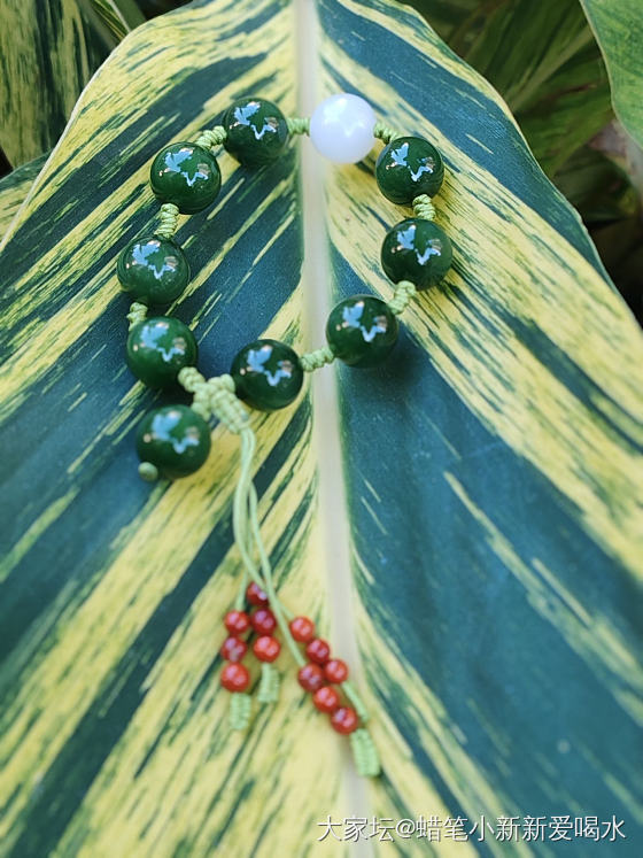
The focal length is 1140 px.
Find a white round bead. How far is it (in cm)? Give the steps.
Pixel: (343, 128)
Edge pixels: (342, 92), (343, 163)
Size in the image = √((343 − 342)² + (163 − 92)²) = 71 px
Actual size ≈ 1.3 cm
Depth = focal length × actual size / size in the image = 1140 × 1.3 / 71 = 20.9 cm
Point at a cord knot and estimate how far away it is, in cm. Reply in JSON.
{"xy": [226, 403], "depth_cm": 18.3}
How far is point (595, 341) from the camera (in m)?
0.183
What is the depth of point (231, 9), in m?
0.230
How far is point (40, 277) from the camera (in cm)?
19.4
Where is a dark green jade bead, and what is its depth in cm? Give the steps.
Pixel: (173, 440)
Edge pixels: (139, 426), (207, 455)
Size in the image = √((207 − 139)² + (455 − 426)²) = 74 px
Actual size ≈ 1.2 cm
Depth = focal length × actual size / size in the image = 1140 × 1.2 / 74 = 18.5 cm
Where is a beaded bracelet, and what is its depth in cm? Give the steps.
Pixel: (273, 364)
Edge pixels: (241, 727), (283, 116)
Size in the image = √((283 − 241)² + (727 − 116)²) = 612 px
Actual size ≈ 10.2 cm
Depth = focal length × actual size / size in the image = 1140 × 10.2 / 612 = 19.0 cm
